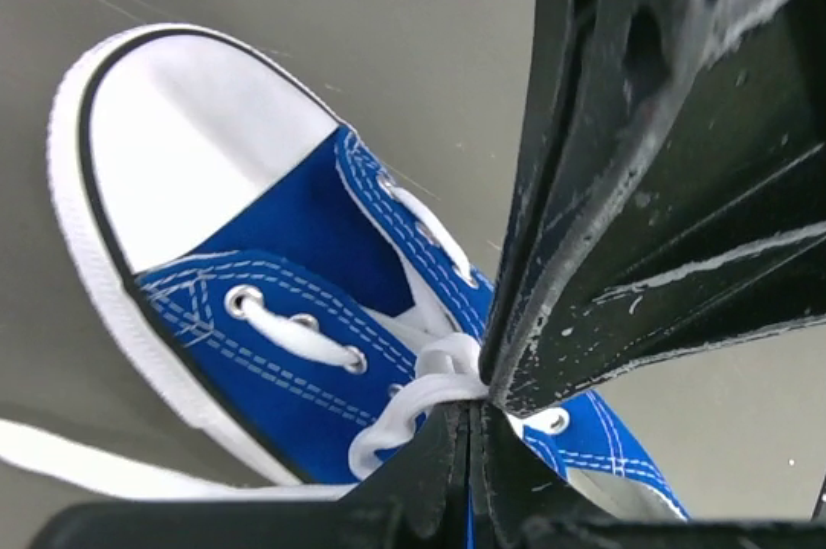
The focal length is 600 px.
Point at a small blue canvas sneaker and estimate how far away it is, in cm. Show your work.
Location: (293, 301)
Opposite edges: (132, 362), (368, 149)
Size in the image = sqrt((368 - 132)^2 + (362 - 149)^2) = 318 px
True size: about 8.6 cm
Depth = focal length * true size / size in the image = 600 * 8.6 / 318 = 16.2 cm
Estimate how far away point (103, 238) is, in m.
0.145
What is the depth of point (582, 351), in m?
0.108
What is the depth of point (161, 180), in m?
0.146
